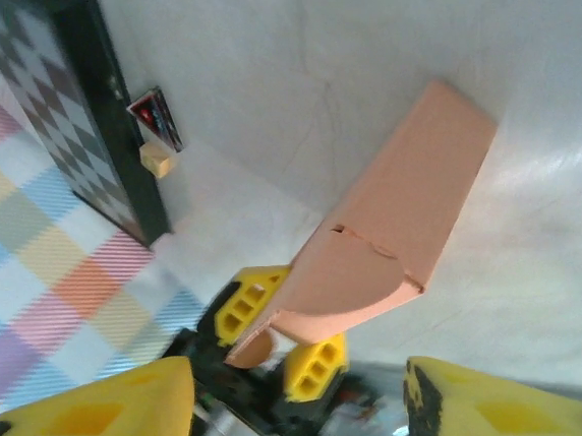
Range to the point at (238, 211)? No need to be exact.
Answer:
425 mm
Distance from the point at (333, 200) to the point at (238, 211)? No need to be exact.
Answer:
144 mm
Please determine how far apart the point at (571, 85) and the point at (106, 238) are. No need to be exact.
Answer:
803 mm
